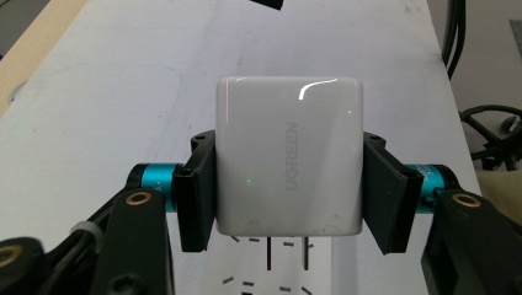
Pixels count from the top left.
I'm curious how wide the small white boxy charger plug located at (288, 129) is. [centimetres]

4.8cm

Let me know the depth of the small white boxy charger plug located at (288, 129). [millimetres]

86mm

